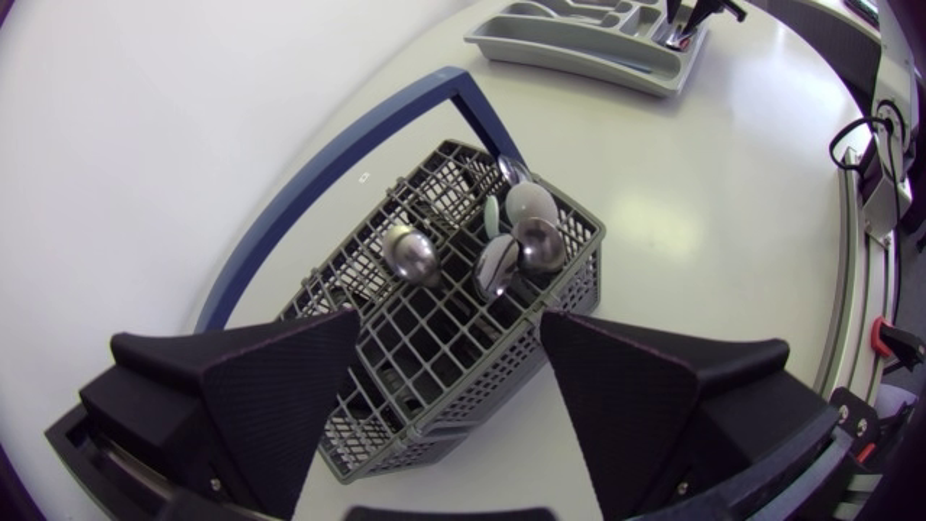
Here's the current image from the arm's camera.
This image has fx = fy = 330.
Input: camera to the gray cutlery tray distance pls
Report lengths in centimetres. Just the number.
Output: 35.8
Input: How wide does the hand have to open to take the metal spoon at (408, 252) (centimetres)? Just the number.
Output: 3.1
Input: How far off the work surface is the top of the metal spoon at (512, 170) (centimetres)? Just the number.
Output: 15.0
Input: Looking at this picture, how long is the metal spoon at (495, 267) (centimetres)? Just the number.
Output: 3.4
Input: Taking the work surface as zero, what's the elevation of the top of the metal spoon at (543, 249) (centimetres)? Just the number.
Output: 14.3
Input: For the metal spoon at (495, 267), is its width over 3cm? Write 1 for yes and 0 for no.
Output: 0
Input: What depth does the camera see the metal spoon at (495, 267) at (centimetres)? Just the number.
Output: 16.6
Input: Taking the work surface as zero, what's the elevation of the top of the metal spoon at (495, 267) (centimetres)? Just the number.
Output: 13.9
